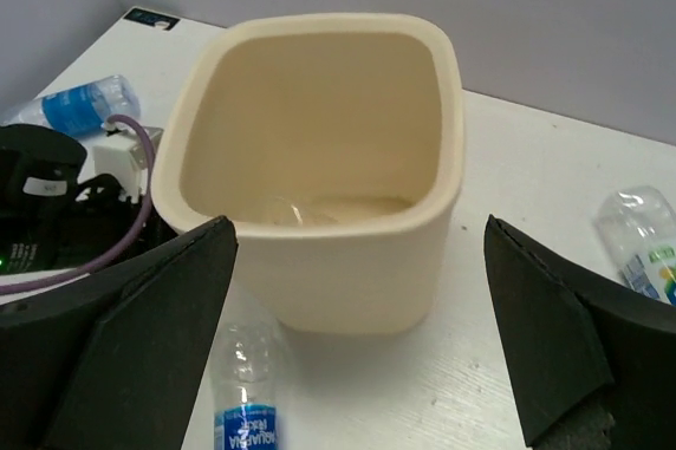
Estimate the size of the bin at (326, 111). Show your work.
True span ≈ 30.6 cm
Edges: (308, 15), (308, 330)
Span in the image = 330 - 15 = 315 px
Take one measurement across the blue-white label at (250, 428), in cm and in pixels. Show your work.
True span ≈ 5.2 cm
Edges: (215, 428), (274, 428)
Span in the image = 274 - 215 = 59 px
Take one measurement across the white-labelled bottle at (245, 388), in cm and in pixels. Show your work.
True span ≈ 6.5 cm
Edges: (213, 389), (274, 388)
Span in the image = sqrt((274 - 213)^2 + (389 - 388)^2) = 61 px
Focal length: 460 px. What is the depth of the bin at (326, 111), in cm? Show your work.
Distance = focal length * true span / span in the image = 460 * 30.6 / 315 = 44.7 cm
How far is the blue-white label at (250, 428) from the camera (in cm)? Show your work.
Distance = focal length * true span / span in the image = 460 * 5.2 / 59 = 40.5 cm
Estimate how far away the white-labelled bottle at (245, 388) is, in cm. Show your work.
Distance = focal length * true span / span in the image = 460 * 6.5 / 61 = 49.0 cm
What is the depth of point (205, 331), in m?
0.124
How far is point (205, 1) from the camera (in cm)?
76.5
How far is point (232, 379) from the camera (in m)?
0.480
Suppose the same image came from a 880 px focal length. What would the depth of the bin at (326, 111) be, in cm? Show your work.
Distance = focal length * true span / span in the image = 880 * 30.6 / 315 = 85.5 cm
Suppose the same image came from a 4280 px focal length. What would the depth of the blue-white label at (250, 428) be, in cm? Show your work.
Distance = focal length * true span / span in the image = 4280 * 5.2 / 59 = 377.2 cm
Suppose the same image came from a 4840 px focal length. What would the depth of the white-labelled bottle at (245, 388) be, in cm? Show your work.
Distance = focal length * true span / span in the image = 4840 * 6.5 / 61 = 515.7 cm
